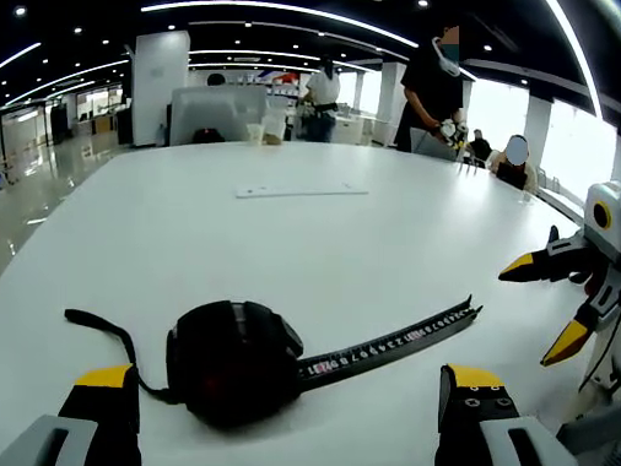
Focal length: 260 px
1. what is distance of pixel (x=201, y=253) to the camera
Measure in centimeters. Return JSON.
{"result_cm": 33}
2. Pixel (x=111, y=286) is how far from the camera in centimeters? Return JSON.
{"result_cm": 24}
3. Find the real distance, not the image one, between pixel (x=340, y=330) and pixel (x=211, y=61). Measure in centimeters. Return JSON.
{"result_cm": 680}
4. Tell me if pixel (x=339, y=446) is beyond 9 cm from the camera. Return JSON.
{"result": true}
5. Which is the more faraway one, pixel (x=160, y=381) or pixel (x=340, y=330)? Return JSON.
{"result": "pixel (x=340, y=330)"}
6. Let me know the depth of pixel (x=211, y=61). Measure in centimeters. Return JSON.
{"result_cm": 495}
